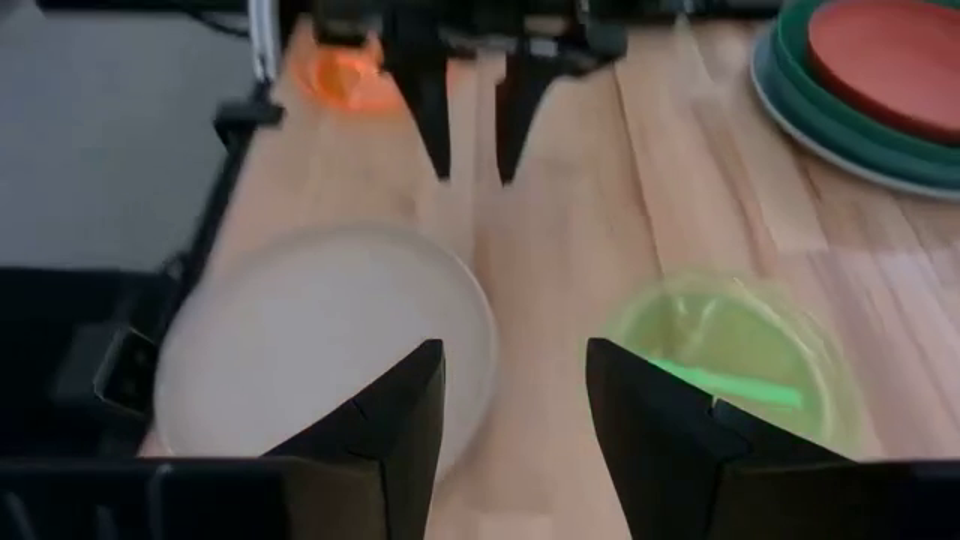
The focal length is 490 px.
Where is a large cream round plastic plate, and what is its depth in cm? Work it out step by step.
Location: (297, 327)
Endpoints: (171, 330), (493, 360)
Apparent span = sqrt((493 - 171)**2 + (360 - 330)**2) = 323 px
Physical span ~ 20.2 cm
Depth = focal length * physical span / apparent span = 490 * 20.2 / 323 = 30.6 cm
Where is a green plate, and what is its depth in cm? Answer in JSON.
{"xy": [938, 155], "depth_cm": 35.6}
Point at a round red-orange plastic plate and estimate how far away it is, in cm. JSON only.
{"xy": [885, 42], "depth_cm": 42.6}
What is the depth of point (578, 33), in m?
0.28
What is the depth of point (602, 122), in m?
0.43
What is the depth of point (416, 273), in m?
0.34
